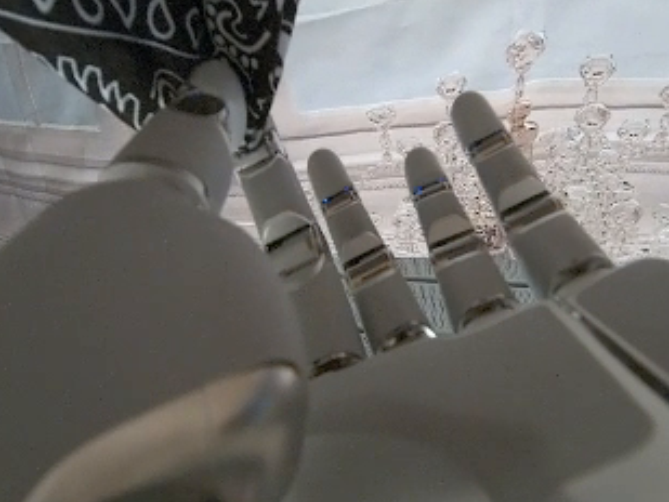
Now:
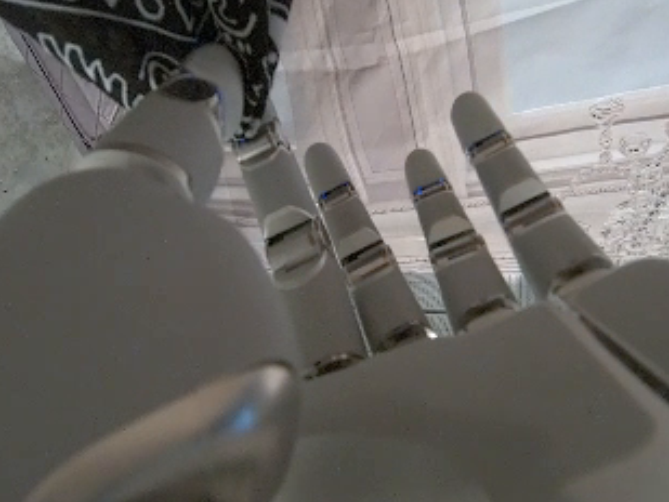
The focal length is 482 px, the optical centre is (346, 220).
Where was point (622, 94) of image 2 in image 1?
[392, 102]
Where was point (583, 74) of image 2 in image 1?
[357, 81]
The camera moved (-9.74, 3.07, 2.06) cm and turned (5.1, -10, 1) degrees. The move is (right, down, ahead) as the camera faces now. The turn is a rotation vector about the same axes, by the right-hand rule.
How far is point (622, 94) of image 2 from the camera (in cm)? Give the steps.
In image 1: (392, 102)
Lens distortion: small, but non-square pixels can throw off triangulation
Depth by eye ≈ 34.1 cm
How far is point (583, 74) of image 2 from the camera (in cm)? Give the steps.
In image 1: (357, 81)
Lens distortion: small, but non-square pixels can throw off triangulation
Depth by eye ≈ 33.9 cm
